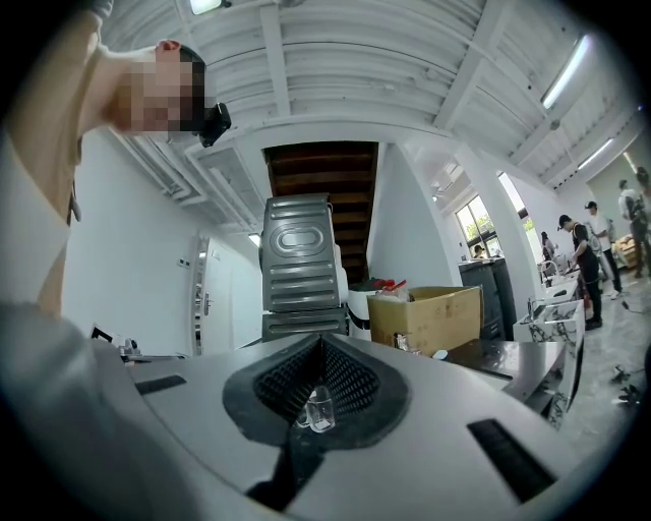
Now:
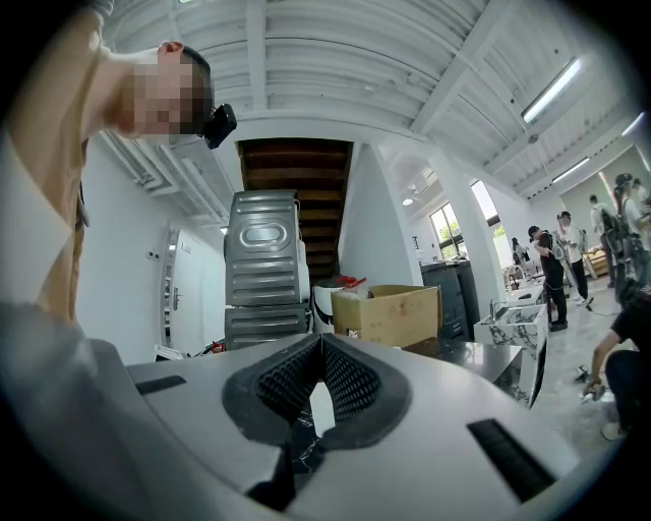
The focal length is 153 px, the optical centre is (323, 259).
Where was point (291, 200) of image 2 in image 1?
[324, 204]
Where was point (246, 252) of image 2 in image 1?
[283, 257]
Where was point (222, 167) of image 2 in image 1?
[249, 175]
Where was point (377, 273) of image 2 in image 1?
[411, 274]
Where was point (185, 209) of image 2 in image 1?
[214, 217]
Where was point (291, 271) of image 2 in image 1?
[329, 274]
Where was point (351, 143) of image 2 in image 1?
[376, 144]
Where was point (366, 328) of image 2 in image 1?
[413, 332]
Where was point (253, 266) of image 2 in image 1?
[291, 270]
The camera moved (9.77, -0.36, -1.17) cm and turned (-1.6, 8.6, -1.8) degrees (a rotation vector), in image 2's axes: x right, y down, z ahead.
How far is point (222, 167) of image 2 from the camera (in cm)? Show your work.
In image 1: (249, 175)
Lens distortion: too large to triangulate
Depth ~ 145.8 cm
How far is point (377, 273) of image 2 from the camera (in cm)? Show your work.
In image 1: (411, 274)
Lens distortion: too large to triangulate
Depth ~ 152.7 cm
